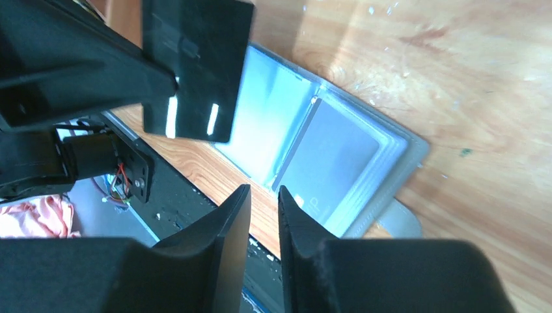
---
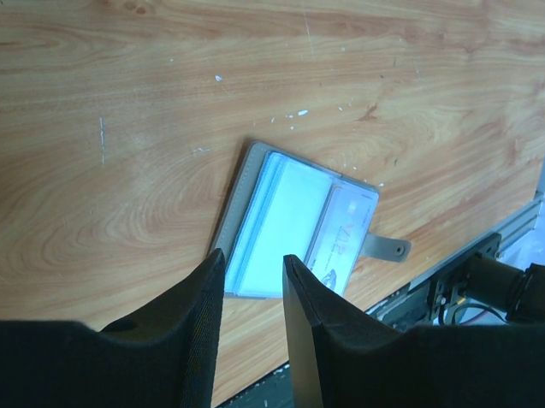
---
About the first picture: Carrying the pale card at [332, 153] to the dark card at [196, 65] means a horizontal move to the left in the frame.
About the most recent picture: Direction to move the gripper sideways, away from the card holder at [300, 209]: left.
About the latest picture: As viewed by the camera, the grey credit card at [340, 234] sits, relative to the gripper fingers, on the right.
